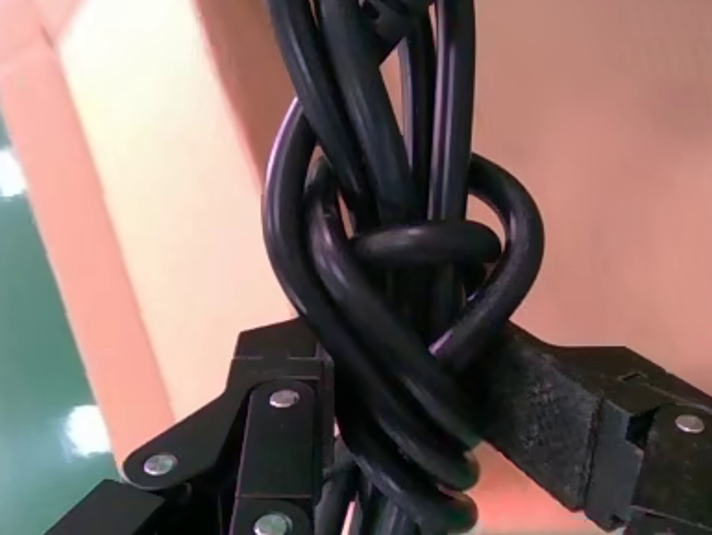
Q: Of the two, the box floor at <696, 115> and the spot at pixel <130, 241>, which one is farther back?
A: The spot at pixel <130, 241> is the more distant one.
Q: Of the spot at pixel <570, 456> and the spot at pixel <372, 513>, which lies nearer to the camera?
A: The spot at pixel <570, 456> is closest.
Q: How much distance separates the camera from the spot at pixel <511, 2>? In cm, please.
A: Maybe 25.6 centimeters.
Q: So which is further, the spot at pixel <156, 258> or the spot at pixel <711, 10>?
A: The more distant is the spot at pixel <156, 258>.
Q: does the camera sit more than 35 centimeters from the spot at pixel <653, 215>
Answer yes or no.
A: No
Q: How much is the distance from the spot at pixel <653, 215> to the box floor at <696, 115>? In cm, please.
A: 3.2 centimeters
